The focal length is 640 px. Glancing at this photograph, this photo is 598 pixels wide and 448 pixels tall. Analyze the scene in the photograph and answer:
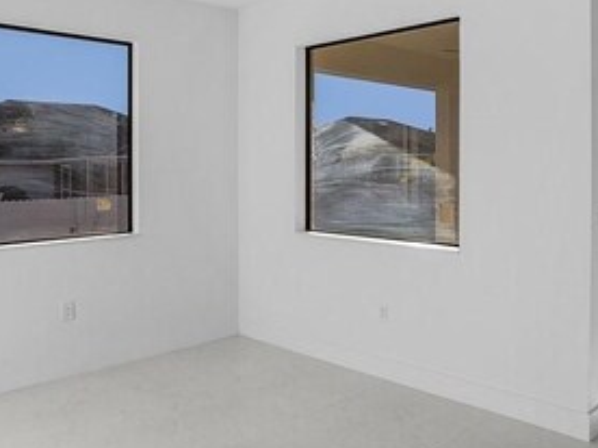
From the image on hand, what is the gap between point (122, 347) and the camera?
4.61 meters

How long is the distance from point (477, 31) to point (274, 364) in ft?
8.36

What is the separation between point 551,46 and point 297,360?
267 cm

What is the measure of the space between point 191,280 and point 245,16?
6.91 feet

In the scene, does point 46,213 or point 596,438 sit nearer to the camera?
point 596,438

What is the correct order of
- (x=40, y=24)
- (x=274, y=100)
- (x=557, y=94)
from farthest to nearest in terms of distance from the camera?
(x=274, y=100), (x=40, y=24), (x=557, y=94)

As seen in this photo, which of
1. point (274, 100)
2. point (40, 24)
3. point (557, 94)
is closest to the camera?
point (557, 94)

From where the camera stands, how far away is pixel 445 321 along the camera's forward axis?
3809mm

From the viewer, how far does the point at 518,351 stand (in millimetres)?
3456

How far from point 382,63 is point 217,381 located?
233 centimetres

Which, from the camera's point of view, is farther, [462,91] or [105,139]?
[105,139]

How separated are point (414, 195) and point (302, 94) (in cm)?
123

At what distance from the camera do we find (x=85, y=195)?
14.7 feet

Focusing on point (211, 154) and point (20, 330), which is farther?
point (211, 154)

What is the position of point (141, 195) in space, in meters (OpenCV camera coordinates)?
(-1.12, -0.22, 4.69)

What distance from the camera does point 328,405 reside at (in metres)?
3.74

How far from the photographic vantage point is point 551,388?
3320mm

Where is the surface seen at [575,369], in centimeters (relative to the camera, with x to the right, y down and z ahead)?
(138, 71, 321)

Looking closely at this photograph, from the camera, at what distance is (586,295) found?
314cm

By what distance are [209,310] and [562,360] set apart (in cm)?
273

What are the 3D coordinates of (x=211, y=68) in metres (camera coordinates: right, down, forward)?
(-0.67, -1.22, 4.96)

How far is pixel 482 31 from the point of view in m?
3.47

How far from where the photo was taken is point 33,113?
4206 mm
